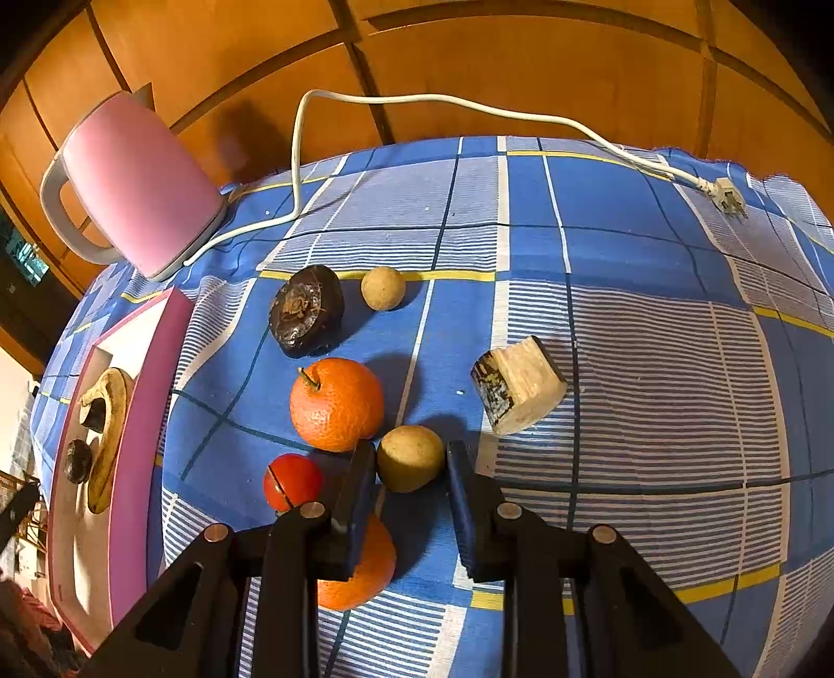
Query: What's nearer the camera in this picture, the pale cut chunk or the small tan ball fruit at (383, 288)?
Result: The pale cut chunk.
Query: Tell me if the small tan ball fruit at (383, 288) is wider than 1 centimetre. Reply YES or NO.
Result: YES.
Query: What's the straight distance from the small yellow-brown fruit at (411, 457) over to the red tomato at (291, 481)? Measure in cm.
Result: 4.7 centimetres.
